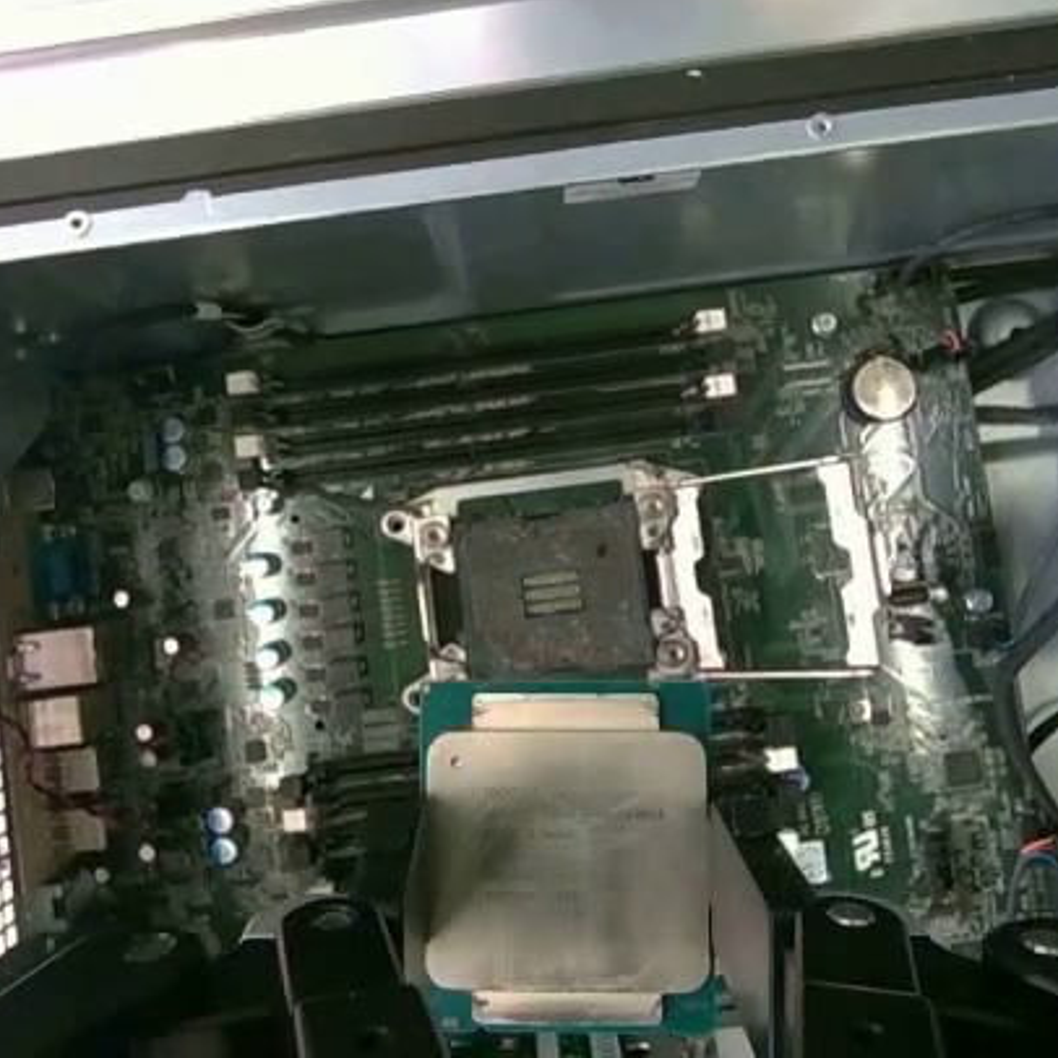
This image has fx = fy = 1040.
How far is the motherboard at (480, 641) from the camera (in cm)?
31.9
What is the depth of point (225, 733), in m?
0.329
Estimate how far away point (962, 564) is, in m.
0.330
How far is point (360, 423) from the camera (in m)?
0.335
